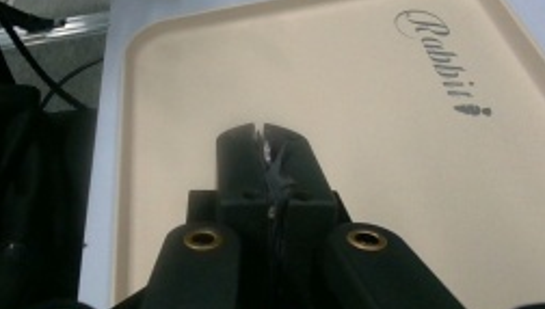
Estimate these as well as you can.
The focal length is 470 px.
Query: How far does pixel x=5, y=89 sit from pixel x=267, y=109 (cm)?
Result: approx. 20.8 centimeters
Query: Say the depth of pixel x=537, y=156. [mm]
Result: approx. 276 millimeters
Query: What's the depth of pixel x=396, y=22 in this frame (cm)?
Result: approx. 34.4 centimeters
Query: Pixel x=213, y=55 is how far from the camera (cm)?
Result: approx. 34.0 centimeters
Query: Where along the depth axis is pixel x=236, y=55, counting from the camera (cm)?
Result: approx. 33.8 centimeters
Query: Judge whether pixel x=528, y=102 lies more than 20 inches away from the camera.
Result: no
